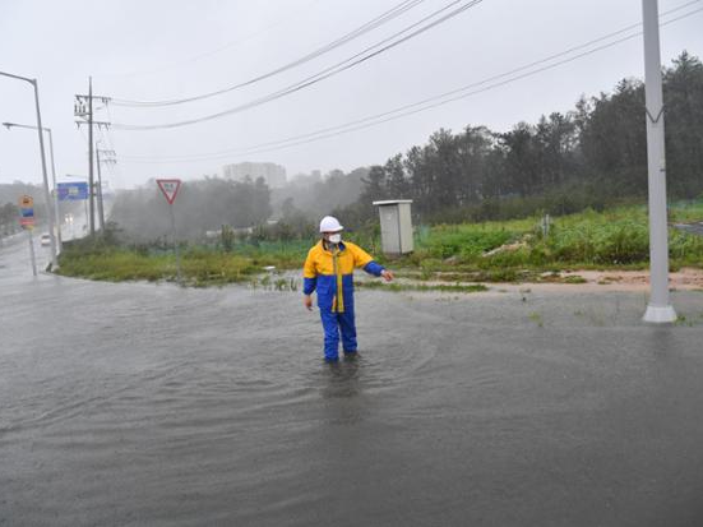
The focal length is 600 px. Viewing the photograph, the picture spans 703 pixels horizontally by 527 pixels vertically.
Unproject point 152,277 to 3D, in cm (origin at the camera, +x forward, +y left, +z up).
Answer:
(1958, 653, -46)

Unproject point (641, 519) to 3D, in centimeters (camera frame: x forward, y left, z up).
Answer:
(322, -155, -137)

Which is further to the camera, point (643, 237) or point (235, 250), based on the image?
point (235, 250)

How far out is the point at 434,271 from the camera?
15.1 metres

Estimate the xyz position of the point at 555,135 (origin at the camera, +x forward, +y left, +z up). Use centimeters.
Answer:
(4230, -1438, 899)

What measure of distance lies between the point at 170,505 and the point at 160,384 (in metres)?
3.11

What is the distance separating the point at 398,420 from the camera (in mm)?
4964

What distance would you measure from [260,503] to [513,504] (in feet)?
4.93

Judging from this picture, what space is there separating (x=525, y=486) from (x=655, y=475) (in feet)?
2.67

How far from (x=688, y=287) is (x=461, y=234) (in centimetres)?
1126

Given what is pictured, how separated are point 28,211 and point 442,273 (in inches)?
904

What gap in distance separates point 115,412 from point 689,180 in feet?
105

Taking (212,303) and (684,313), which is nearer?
(684,313)

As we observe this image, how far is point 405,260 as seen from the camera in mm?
17684

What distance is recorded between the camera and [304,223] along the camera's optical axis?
29.3m

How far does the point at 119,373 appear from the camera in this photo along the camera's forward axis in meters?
7.33

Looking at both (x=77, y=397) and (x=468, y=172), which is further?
(x=468, y=172)

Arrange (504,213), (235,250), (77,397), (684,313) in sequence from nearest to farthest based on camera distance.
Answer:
(77,397), (684,313), (235,250), (504,213)

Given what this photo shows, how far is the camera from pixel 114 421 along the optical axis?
18.0 ft

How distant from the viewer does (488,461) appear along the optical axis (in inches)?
160

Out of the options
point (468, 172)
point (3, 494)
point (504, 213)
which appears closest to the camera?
point (3, 494)

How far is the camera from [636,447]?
4112 millimetres

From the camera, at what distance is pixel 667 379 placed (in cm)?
551
